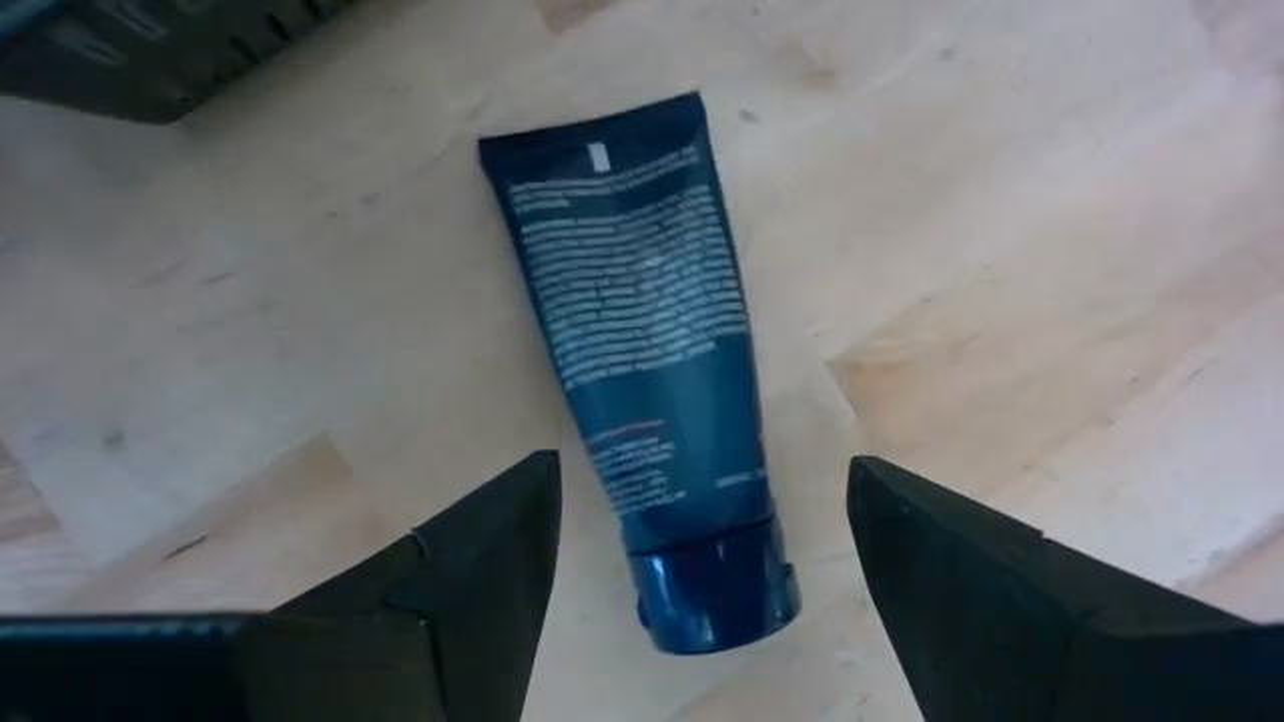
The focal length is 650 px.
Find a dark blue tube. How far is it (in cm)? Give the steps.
Pixel: (632, 402)
Endpoints: (589, 121), (705, 652)
Span in pixels = sqrt((705 - 589)^2 + (652 - 121)^2) = 544 px
Real span ≈ 10.1 cm
Distance = focal length * real span / span in pixels = 650 * 10.1 / 544 = 12.1 cm
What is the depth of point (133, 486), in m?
0.120
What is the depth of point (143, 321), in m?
0.120
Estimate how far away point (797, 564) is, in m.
0.140
